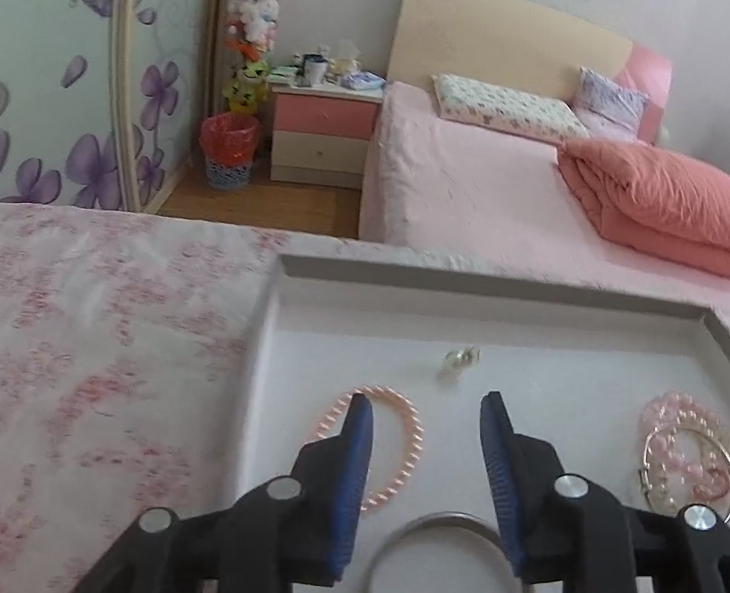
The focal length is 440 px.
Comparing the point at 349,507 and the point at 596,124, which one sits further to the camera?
the point at 596,124

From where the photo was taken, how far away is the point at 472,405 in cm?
21.6

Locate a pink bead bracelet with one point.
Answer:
(408, 447)

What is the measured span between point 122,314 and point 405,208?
0.844 meters

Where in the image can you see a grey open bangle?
(450,588)

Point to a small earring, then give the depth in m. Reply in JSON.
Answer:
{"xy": [461, 360], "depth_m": 0.235}

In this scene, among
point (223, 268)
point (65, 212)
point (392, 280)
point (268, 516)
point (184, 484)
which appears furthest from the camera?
point (65, 212)

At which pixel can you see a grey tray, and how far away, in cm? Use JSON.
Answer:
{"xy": [499, 282], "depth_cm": 25.3}

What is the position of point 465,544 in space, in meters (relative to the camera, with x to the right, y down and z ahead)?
(0.039, 0.104, 0.156)

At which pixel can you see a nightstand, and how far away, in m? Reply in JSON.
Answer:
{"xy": [322, 129], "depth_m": 1.770}

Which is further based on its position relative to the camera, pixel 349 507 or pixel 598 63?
pixel 598 63

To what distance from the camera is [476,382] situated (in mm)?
228

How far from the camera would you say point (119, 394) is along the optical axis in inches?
7.55

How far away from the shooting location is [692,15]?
1492mm

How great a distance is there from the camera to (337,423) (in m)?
0.197

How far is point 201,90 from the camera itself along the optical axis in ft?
6.050

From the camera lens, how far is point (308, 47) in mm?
1846

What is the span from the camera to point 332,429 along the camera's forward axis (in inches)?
7.66

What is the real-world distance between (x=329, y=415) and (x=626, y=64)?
93.15 inches

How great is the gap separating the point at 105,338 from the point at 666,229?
1234 millimetres

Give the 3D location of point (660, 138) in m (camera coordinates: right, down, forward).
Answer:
(1.621, -0.907, 1.907)

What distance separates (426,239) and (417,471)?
2.539 feet
